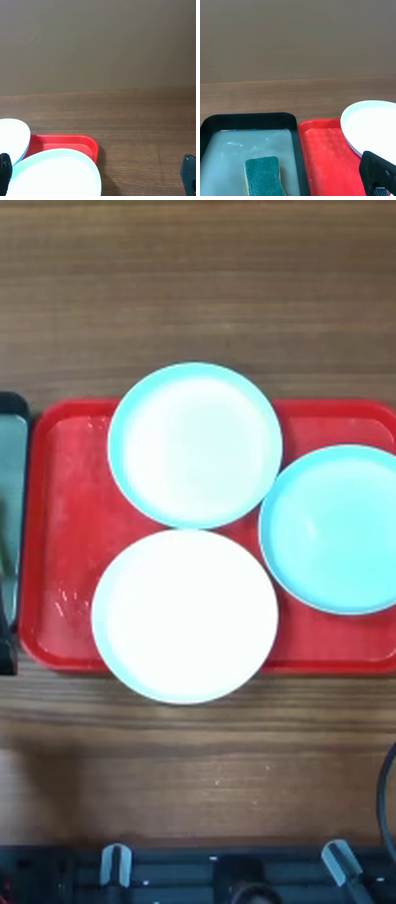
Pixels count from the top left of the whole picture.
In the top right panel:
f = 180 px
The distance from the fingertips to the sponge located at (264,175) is 0.175 meters.
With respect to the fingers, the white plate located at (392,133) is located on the right.
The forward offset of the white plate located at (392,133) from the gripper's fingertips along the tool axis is 0.214 meters.
